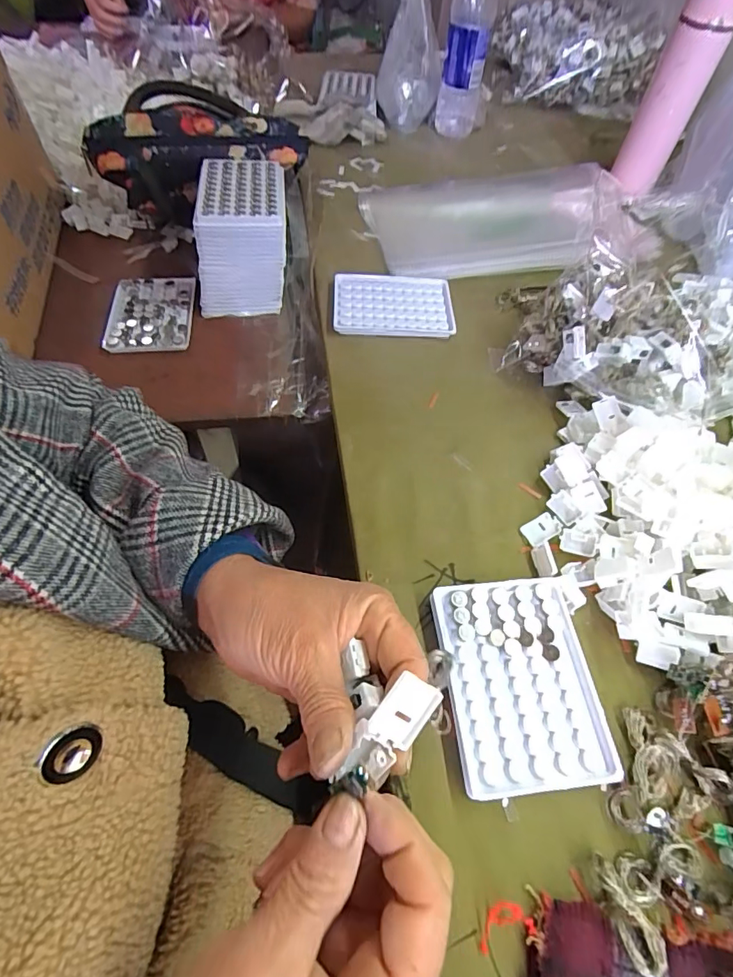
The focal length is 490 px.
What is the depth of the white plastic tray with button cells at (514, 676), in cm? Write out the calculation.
Endpoints: (505, 581), (547, 793)
Real size ≈ 14.3 cm
Size in the image = sqrt((547 - 505)^2 + (793 - 581)^2) = 216 px
Distance from the camera = focal length * real size / size in the image = 490 * 14.3 / 216 = 32.4 cm
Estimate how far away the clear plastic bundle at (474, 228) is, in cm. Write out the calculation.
Endpoints: (369, 229), (622, 197)
Real size ≈ 33.1 cm
Size in the image = sqrt((622 - 369)^2 + (229 - 197)^2) = 255 px
Distance from the camera = focal length * real size / size in the image = 490 * 33.1 / 255 = 63.6 cm
